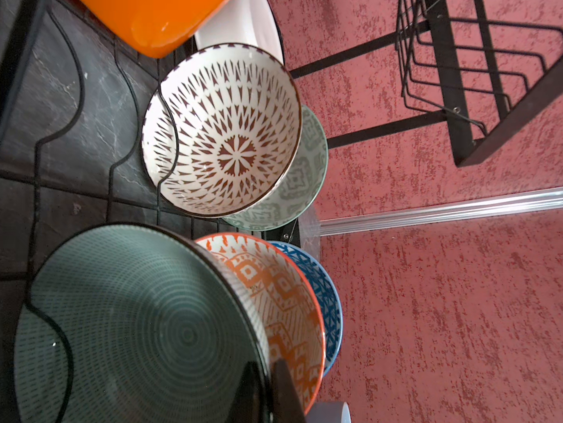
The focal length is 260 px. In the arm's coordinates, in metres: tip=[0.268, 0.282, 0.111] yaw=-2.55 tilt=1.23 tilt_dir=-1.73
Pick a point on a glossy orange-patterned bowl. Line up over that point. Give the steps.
Glossy orange-patterned bowl: pixel (282, 295)
Where the gripper would land: (116, 360)
Offset right in the image ≈ 0.073 m
Offset up in the image ≈ 0.030 m
Image right, in the arm's axes = (cos(yaw), sin(yaw)) = (cos(-2.55), sin(-2.55)) = (-0.830, -0.558)
Image up, in the arm's axes = (-sin(yaw), cos(yaw)) = (0.558, -0.830)
Move = offset right × image right + offset up × image up = 0.073 × (-0.830, -0.558) + 0.030 × (0.558, -0.830) = (-0.044, -0.066) m
New position = tip + move = (0.268, 0.282) + (-0.044, -0.066) = (0.224, 0.216) m
Length of the move = √((-0.044)² + (-0.066)²) = 0.079 m
Lined up before moving (within 0.02 m)? 0.079 ≥ 0.02, so no
